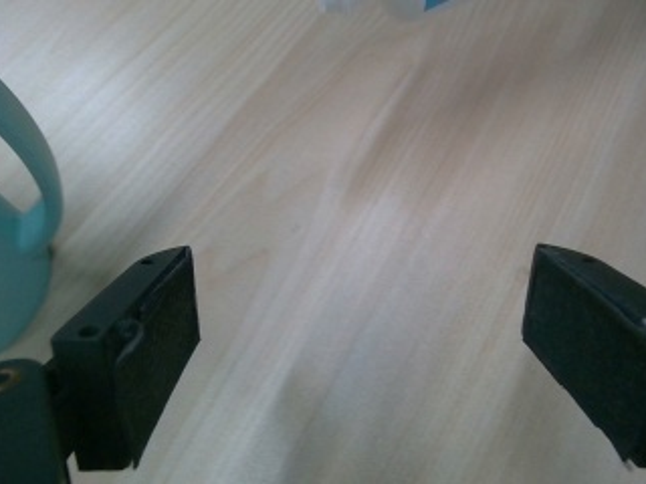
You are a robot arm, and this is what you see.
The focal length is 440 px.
Range to point (x=198, y=200)? 0.187 m
Work out how far point (x=210, y=164) is from the camera's viewpoint. 0.195 m
Estimate the distance between the camera and point (x=289, y=247). 0.172 m
